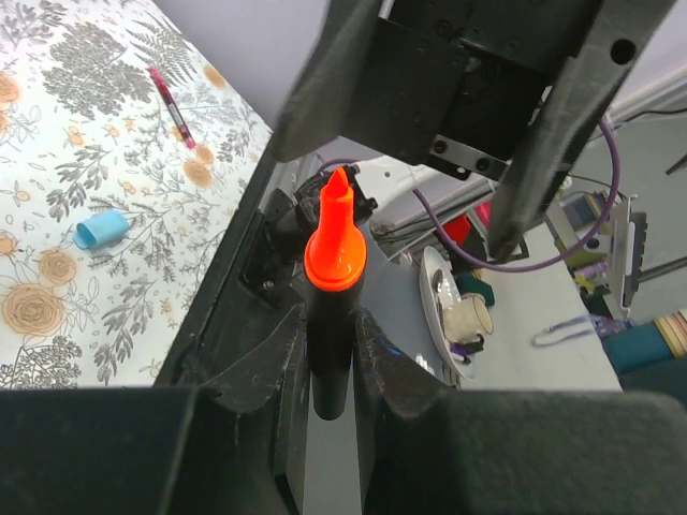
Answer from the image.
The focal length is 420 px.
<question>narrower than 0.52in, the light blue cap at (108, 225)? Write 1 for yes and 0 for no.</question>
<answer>0</answer>
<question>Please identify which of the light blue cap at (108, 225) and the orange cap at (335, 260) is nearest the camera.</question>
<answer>the orange cap</answer>
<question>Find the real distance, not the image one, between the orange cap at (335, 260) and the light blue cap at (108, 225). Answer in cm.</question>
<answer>around 32.6cm</answer>
